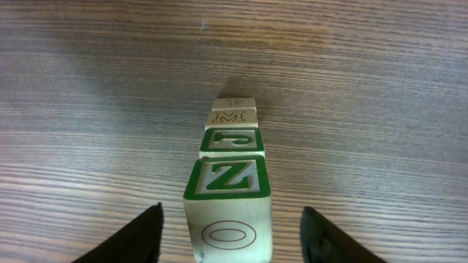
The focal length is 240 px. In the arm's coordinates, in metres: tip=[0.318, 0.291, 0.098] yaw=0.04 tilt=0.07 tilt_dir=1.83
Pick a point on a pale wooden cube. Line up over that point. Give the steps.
Pale wooden cube: at (227, 194)
Going straight down, the gripper lands at: (231, 218)
Offset right in the image ≈ -0.001 m
Offset up in the image ≈ 0.017 m
Image right, in the arm's axes = (cos(yaw), sin(yaw)) = (cos(0.04), sin(0.04)) = (0.999, 0.040)
Image up, in the arm's axes = (-sin(yaw), cos(yaw)) = (-0.040, 0.999)
Move = offset right × image right + offset up × image up = -0.001 × (0.999, 0.040) + 0.017 × (-0.040, 0.999) = (-0.002, 0.017) m
New position = tip + move = (0.318, 0.291) + (-0.002, 0.017) = (0.316, 0.308) m
Length of the move = √((-0.002)² + 0.017²) = 0.017 m
Lined up before moving (within 0.02 m)? 0.017 < 0.02, so yes
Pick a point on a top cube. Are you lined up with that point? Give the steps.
Top cube: at (232, 103)
Going straight down, the gripper lands at: (231, 218)
Offset right in the image ≈ -0.001 m
Offset up in the image ≈ 0.025 m
Image right, in the arm's axes = (cos(yaw), sin(yaw)) = (cos(0.04), sin(0.04)) = (0.999, 0.040)
Image up, in the arm's axes = (-sin(yaw), cos(yaw)) = (-0.040, 0.999)
Move = offset right × image right + offset up × image up = -0.001 × (0.999, 0.040) + 0.025 × (-0.040, 0.999) = (-0.002, 0.025) m
New position = tip + move = (0.318, 0.291) + (-0.002, 0.025) = (0.316, 0.316) m
Length of the move = √((-0.002)² + 0.025²) = 0.025 m
Lined up (within 0.02 m)? 0.025 ≥ 0.02, so no
